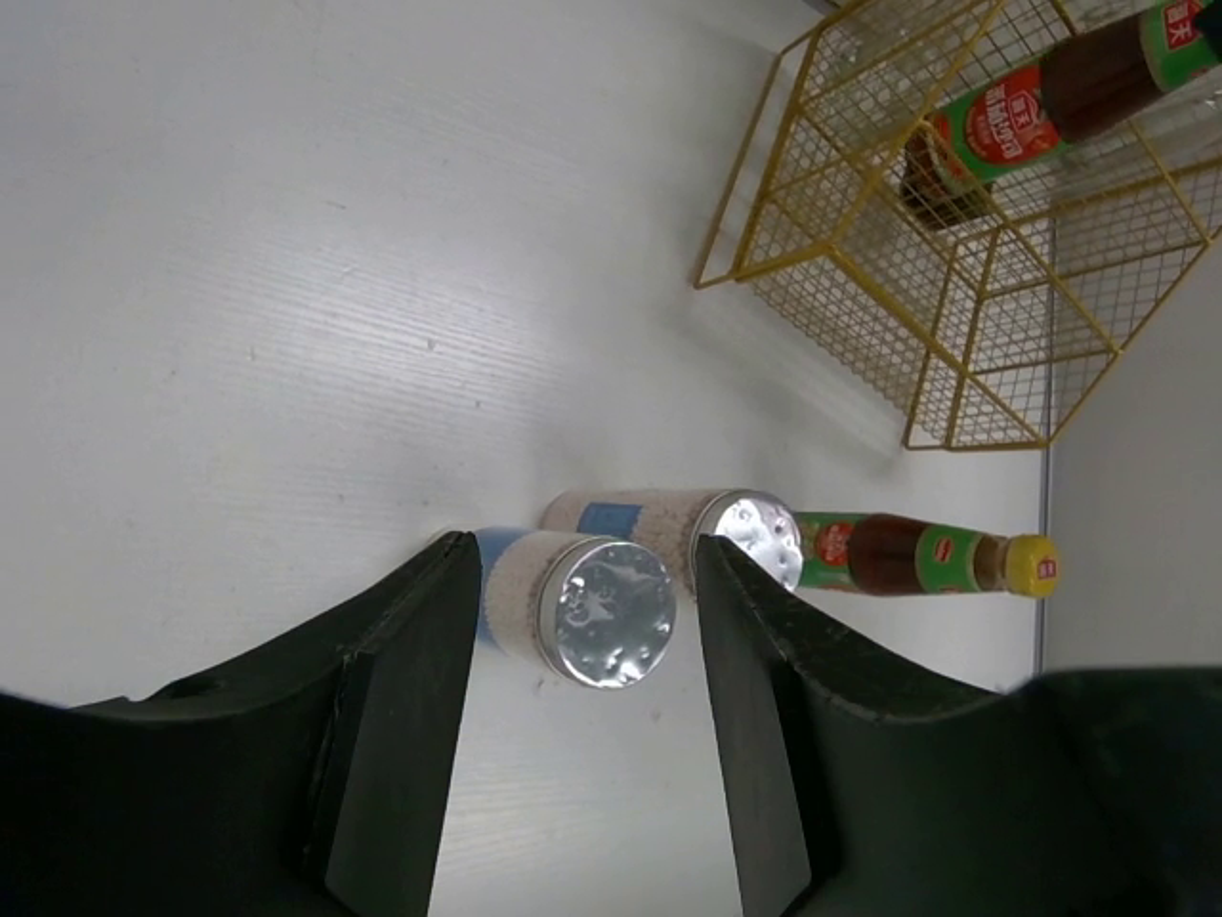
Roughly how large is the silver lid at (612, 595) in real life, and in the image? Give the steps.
Physical size ≈ 5.5 cm
Endpoints: (584, 682), (630, 542)
Size in the image = √((630 − 584)² + (682 − 542)²) = 147 px
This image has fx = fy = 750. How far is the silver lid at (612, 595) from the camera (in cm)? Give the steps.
Distance from the camera = focal length × physical size / size in the image = 750 × 5.5 / 147 = 28.1 cm
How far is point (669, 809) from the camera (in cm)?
48.0
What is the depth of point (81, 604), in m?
0.312
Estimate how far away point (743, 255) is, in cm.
48.5
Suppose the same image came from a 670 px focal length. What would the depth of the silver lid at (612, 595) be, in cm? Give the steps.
Distance from the camera = focal length × physical size / size in the image = 670 × 5.5 / 147 = 25.1 cm
